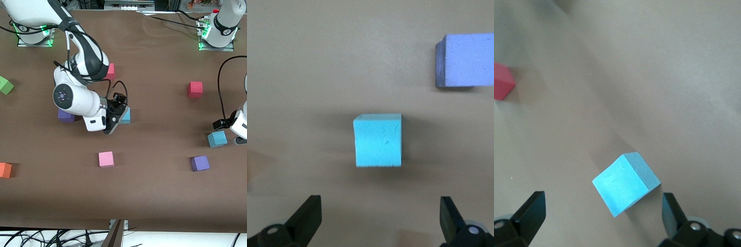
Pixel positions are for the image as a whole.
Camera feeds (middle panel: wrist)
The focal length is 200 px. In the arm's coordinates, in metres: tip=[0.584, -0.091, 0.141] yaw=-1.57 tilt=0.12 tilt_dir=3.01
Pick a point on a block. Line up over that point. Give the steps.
Block: at (377, 140)
Where the gripper would land: (387, 158)
Error right in the picture ≈ -0.011 m
Error up in the picture ≈ 0.025 m
Picture right, in the arm's axes = (cos(yaw), sin(yaw)) = (cos(-1.57), sin(-1.57)) = (0.001, -1.000)
Picture up, in the arm's axes = (-sin(yaw), cos(yaw)) = (1.000, 0.001)
Move = error right × picture right + error up × picture up = -0.011 × (0.001, -1.000) + 0.025 × (1.000, 0.001) = (0.025, 0.011) m
Target = tip + move = (0.584, -0.091) + (0.025, 0.011) = (0.609, -0.080) m
Distance to move = √(0.025² + 0.011²) = 0.027 m
Lined up to begin with (within 0.02 m)? 0.027 ≥ 0.02, so no
